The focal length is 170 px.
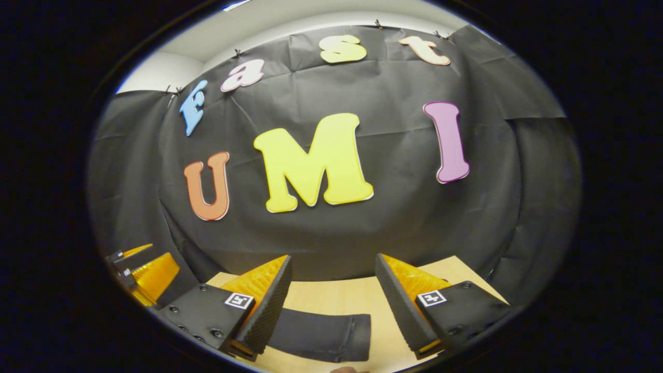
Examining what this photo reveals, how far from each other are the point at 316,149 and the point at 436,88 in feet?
2.089

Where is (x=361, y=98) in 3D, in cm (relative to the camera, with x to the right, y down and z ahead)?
(11.7, -41.5, 56.2)

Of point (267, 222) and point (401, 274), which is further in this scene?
point (267, 222)

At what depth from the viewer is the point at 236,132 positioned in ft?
1.962

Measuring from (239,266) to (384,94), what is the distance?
1.083 meters

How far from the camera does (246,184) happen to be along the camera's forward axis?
0.617 m

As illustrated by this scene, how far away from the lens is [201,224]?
0.581 m

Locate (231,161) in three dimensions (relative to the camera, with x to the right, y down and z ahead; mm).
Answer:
(-427, -140, 604)

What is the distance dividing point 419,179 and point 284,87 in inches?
27.96

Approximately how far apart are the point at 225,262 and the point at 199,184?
44.1cm

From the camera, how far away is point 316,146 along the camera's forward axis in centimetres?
58.5

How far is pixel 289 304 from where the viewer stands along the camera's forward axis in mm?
480

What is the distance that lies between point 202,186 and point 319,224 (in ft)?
1.911

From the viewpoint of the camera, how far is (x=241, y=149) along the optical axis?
604 mm

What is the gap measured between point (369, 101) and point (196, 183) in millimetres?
868

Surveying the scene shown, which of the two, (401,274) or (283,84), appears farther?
(283,84)

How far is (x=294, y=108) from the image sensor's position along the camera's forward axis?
1.919ft

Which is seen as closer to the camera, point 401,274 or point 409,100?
point 401,274

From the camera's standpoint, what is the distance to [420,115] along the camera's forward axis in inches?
21.02

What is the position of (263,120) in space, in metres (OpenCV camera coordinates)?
(-0.287, -0.333, 0.597)

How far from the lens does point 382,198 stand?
0.571 m
